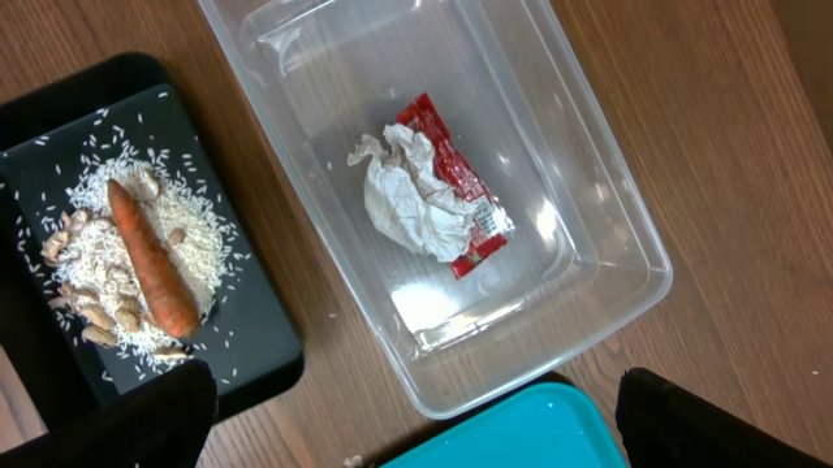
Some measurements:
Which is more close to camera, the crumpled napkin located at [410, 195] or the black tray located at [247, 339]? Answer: The crumpled napkin
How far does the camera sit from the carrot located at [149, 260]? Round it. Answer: 31 centimeters
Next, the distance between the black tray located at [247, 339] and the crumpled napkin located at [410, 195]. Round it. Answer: 18 centimeters
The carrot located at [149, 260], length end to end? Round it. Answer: 12 centimeters
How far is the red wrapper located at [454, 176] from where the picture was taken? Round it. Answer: 30 centimeters
